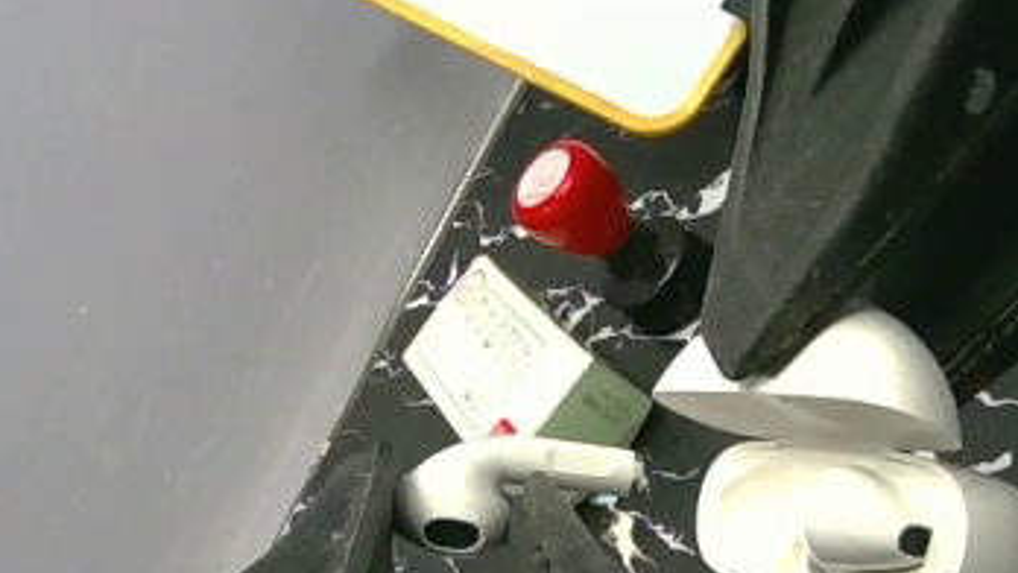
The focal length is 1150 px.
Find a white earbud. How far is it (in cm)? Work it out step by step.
Location: (855, 524)
Endpoints: (803, 523), (909, 516)
Size in the image = √((909 - 803)² + (523 - 516)²) = 106 px
True size ≈ 1.3 cm
Distance from the camera = focal length × true size / size in the image = 1150 × 1.3 / 106 = 14.1 cm
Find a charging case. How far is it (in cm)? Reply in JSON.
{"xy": [861, 399], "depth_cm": 13.4}
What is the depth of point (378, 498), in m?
0.128
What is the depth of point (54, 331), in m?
0.525
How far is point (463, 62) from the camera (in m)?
0.616
